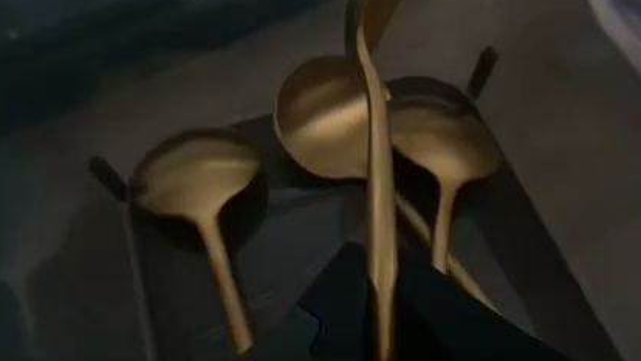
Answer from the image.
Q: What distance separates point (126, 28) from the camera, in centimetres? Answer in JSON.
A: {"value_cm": 18.3}
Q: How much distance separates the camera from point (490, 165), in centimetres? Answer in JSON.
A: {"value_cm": 15.0}
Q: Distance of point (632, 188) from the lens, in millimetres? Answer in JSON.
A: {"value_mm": 157}
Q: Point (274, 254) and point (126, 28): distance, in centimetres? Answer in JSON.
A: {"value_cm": 10.2}
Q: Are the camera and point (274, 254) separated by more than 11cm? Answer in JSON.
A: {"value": true}
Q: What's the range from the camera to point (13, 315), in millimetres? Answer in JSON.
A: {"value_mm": 141}
